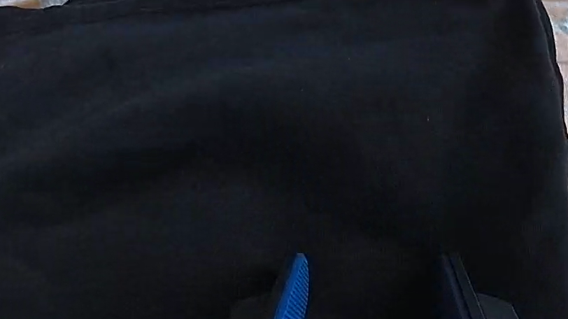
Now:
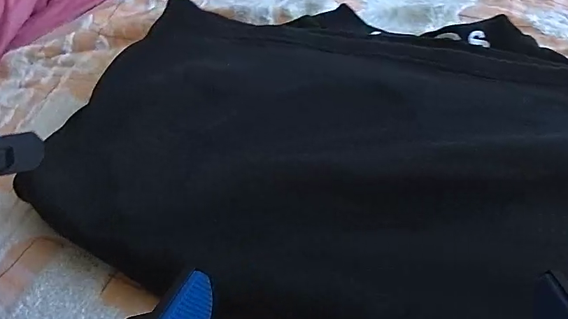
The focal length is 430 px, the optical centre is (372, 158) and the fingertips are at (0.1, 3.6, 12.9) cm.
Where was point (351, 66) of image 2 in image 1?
[107, 33]
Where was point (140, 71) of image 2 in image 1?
out of view
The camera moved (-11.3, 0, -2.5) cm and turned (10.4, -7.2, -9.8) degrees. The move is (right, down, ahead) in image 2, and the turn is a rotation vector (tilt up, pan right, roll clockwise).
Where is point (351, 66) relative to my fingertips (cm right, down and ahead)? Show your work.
Same point in image 1: (107, 33)
Lens distortion: too large to triangulate
Estimated depth ≈ 27.2 cm
Right of the camera = (x - centre x) · depth / focal length = (351 - 372) · 27.2 / 430 = -1.3 cm
Down from the camera = (y - centre y) · depth / focal length = (66 - 158) · 27.2 / 430 = -5.8 cm
Offset = (right, down, depth) - fingertips = (-1.3, -5.8, 27.2) - (0.1, 3.6, 12.9) = (-1.4, -9.4, 14.3) cm
If I closed now, would that point be between the fingertips? no
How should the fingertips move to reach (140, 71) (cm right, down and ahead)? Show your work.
Same point in image 1: out of view, so can't triangulate
Estimated depth ≈ 26.3 cm
Right of the camera ≈ -16.1 cm
Down from the camera ≈ -6.0 cm
Offset = (right, down, depth) - fingertips = (-16.1, -6.0, 26.3) - (0.1, 3.6, 12.9) = (-16.2, -9.6, 13.4) cm
If I closed now, would that point be between the fingertips? no
